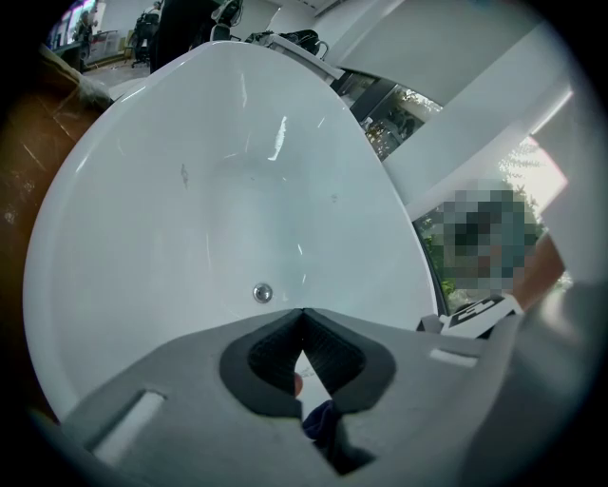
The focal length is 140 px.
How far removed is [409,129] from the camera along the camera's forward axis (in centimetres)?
100.2

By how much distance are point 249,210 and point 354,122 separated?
63.2cm

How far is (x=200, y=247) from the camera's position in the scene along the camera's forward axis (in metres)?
0.396

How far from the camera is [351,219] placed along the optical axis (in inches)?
19.41

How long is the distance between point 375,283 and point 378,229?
165 mm

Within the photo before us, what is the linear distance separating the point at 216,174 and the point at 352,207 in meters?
0.616

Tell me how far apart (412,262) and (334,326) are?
1.188 ft

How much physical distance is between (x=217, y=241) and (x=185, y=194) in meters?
0.195

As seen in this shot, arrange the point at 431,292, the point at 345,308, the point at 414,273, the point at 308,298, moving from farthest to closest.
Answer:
the point at 308,298 → the point at 345,308 → the point at 414,273 → the point at 431,292

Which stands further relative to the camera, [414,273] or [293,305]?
[293,305]

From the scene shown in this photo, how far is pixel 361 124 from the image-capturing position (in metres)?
0.638

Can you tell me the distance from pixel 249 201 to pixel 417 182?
660 mm

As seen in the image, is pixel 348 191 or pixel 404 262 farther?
pixel 348 191

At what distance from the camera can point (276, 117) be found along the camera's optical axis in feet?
2.017

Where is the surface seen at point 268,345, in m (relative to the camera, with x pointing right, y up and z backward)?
(-0.019, -0.057, -0.067)

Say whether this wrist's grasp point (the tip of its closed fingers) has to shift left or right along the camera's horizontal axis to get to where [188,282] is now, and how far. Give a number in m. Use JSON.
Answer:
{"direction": "left", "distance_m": 0.300}

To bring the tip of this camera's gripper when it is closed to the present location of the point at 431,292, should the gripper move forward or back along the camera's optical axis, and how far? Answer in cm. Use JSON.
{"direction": "forward", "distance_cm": 15.1}

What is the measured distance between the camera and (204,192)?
50.4 cm

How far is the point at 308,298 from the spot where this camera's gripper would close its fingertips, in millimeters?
440

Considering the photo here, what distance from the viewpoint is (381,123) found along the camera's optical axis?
1.221 metres

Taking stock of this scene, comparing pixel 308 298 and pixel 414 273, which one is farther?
pixel 308 298

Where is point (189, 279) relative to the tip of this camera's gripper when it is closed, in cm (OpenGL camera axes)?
(-30.3, -4.6, -19.9)

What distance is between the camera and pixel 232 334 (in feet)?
0.214

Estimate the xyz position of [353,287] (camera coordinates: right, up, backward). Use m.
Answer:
(0.163, -0.152, -0.438)

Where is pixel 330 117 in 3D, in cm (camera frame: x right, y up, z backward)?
(13.7, 63.6, -60.0)

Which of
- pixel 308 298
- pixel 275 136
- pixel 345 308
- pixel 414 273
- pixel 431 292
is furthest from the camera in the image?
pixel 275 136

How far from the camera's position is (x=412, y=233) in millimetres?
334
